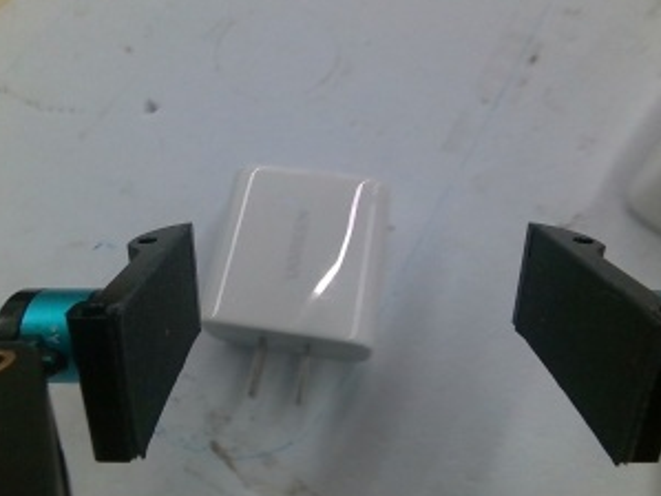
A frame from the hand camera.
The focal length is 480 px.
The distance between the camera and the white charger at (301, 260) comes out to one hundred thirty-one millimetres.
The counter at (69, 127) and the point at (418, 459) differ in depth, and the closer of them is the point at (418, 459).
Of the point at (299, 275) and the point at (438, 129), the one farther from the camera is the point at (438, 129).
